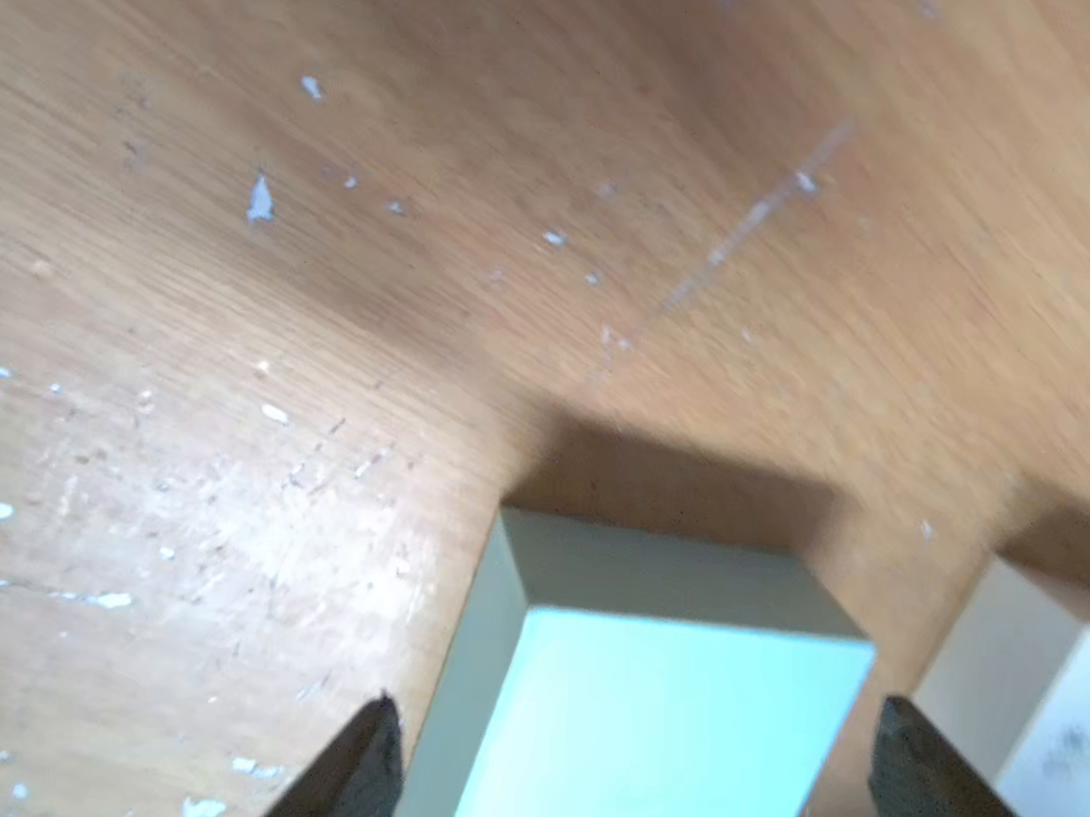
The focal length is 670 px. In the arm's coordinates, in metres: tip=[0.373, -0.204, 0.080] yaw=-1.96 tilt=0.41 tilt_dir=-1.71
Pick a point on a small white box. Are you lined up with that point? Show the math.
Small white box: at (1053, 689)
Going straight down, the gripper lands at: (494, 475)
Error right in the picture ≈ 0.154 m
Error up in the picture ≈ -0.083 m
Picture right, in the arm's axes = (cos(yaw), sin(yaw)) = (cos(-1.96), sin(-1.96)) = (-0.379, -0.925)
Picture up, in the arm's axes = (-sin(yaw), cos(yaw)) = (0.925, -0.379)
Move = error right × picture right + error up × picture up = 0.154 × (-0.379, -0.925) + (-0.083) × (0.925, -0.379) = (-0.135, -0.111) m
Target = tip + move = (0.373, -0.204) + (-0.135, -0.111) = (0.238, -0.315) m
Distance to move = √((-0.135)² + (-0.111)²) = 0.175 m
Lined up (within 0.02 m)? 0.175 ≥ 0.02, so no
